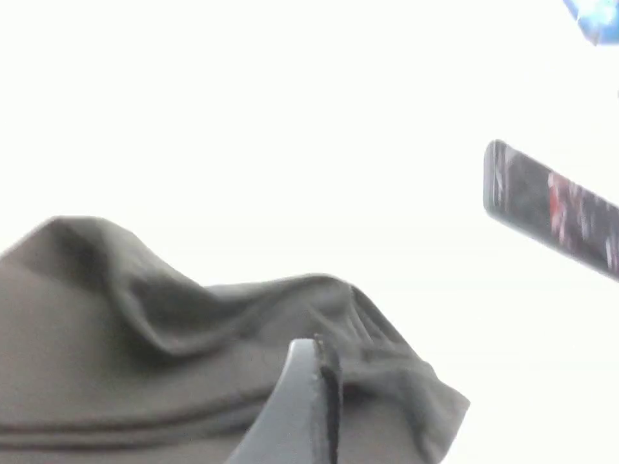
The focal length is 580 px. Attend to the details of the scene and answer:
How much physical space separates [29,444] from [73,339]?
4.9cm

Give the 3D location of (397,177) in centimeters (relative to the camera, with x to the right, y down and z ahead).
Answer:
(6.4, -3.9, 42.8)

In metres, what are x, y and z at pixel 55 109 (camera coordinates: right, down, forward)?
(-0.146, -0.070, 0.331)

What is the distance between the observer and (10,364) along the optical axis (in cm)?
24.9

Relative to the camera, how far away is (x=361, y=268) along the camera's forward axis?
0.376m

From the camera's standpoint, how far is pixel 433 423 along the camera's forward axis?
1.128 feet

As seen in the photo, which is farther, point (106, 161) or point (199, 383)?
point (106, 161)

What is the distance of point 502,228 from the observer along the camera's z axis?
1.492 feet

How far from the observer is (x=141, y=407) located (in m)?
0.264

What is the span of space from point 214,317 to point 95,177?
105mm

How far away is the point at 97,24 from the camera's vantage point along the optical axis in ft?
1.213

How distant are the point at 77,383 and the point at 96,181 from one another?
0.116 m

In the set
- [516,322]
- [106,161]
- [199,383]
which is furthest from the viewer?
[516,322]

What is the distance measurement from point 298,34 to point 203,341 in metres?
0.267

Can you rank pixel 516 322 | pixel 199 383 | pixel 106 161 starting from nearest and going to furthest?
pixel 199 383 → pixel 106 161 → pixel 516 322

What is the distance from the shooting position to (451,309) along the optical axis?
0.398 m

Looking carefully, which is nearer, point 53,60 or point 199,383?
point 199,383

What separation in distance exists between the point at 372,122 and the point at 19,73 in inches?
9.49

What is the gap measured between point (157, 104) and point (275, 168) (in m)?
0.085

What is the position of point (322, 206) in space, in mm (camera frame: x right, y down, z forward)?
(8, -17, 386)

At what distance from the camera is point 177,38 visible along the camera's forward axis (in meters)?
0.395

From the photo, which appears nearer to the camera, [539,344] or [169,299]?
[169,299]

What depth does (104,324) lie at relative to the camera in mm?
274
